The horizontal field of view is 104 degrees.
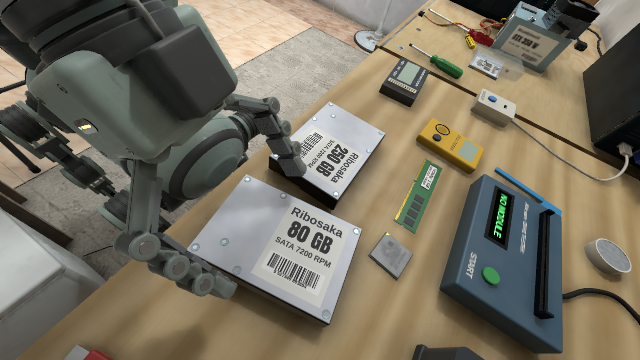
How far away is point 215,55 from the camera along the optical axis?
5.21 inches

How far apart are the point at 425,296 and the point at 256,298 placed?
17.9cm

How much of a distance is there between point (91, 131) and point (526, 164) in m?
0.564

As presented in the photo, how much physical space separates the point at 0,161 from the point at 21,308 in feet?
3.031

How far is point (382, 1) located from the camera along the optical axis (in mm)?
2200

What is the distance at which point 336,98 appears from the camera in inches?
17.39

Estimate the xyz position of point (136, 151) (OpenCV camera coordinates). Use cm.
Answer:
(-9.0, -1.4, 12.5)

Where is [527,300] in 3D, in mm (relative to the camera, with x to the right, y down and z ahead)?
(212, 123, 259)

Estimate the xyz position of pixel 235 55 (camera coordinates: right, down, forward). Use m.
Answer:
(-0.587, -0.864, 1.759)

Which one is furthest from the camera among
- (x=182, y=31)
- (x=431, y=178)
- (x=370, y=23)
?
(x=370, y=23)

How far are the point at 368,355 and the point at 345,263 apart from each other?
0.084 m

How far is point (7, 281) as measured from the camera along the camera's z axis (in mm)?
528

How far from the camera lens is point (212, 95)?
13.1 centimetres

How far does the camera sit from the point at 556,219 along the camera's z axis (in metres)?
0.330

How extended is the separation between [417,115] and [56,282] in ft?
2.816

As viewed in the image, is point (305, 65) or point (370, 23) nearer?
point (305, 65)

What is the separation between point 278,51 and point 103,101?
6.650ft

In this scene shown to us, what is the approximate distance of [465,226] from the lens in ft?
1.015

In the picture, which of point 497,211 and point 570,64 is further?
point 570,64

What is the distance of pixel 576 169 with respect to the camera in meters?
0.454

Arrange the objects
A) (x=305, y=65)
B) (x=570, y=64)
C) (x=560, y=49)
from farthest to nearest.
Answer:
(x=305, y=65), (x=570, y=64), (x=560, y=49)

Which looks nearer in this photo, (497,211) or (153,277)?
(153,277)

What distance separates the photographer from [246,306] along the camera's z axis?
0.782 feet
